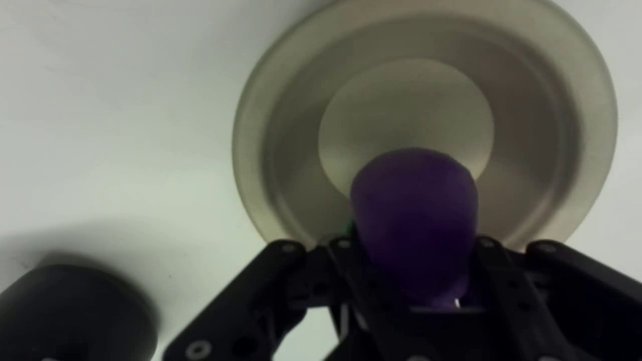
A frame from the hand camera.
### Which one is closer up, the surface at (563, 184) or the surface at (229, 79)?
the surface at (563, 184)

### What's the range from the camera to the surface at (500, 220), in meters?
0.168 m

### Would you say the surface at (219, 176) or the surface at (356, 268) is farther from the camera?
the surface at (219, 176)

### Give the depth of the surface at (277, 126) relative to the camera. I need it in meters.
0.156 m

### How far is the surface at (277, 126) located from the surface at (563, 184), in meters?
0.117 m

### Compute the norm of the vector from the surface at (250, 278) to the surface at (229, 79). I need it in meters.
0.112 m

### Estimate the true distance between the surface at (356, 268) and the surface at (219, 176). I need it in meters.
0.131 m

